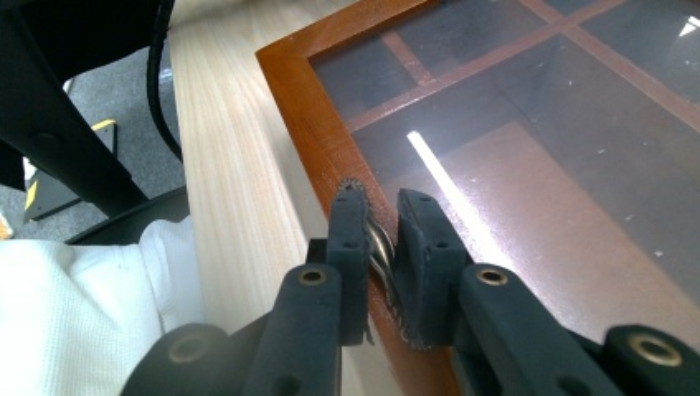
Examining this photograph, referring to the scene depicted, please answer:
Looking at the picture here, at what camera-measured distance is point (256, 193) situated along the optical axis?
21.6cm

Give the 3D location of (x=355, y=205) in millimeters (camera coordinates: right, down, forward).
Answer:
(2, 2, 98)

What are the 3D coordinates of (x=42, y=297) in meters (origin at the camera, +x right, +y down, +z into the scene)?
(-0.216, 0.071, 0.250)

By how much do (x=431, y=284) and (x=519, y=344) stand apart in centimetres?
2.6

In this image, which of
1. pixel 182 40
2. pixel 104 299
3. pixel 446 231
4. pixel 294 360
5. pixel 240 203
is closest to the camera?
pixel 294 360

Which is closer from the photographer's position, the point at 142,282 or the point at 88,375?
the point at 88,375

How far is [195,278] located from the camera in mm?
270

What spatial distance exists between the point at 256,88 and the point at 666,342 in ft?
0.852

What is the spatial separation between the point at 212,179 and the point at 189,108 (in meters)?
0.076

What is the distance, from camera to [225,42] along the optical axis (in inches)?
11.83

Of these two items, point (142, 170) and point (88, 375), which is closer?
point (88, 375)

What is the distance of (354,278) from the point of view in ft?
0.258

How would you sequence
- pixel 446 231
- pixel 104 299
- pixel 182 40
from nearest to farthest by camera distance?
pixel 446 231
pixel 104 299
pixel 182 40

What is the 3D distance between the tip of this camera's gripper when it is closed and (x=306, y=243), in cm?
8.9

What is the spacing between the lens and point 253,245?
0.656 ft

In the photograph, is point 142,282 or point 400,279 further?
point 142,282

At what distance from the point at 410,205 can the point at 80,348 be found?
10.16 inches

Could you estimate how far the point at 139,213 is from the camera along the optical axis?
0.414 metres

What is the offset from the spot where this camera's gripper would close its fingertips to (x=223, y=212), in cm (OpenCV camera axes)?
(-8.4, 0.2, 10.3)

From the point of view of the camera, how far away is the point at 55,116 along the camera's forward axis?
0.338 metres

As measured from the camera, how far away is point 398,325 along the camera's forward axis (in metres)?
0.093

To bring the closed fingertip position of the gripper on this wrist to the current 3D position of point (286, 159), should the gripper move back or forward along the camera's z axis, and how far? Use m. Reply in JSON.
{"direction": "forward", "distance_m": 0.112}

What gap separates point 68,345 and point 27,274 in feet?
0.234

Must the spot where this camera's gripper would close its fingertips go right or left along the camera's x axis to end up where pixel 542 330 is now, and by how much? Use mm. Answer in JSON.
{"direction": "right", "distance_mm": 22}

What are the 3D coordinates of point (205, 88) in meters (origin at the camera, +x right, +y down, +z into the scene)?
(-0.111, -0.085, 0.276)

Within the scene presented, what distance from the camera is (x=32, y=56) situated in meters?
0.298
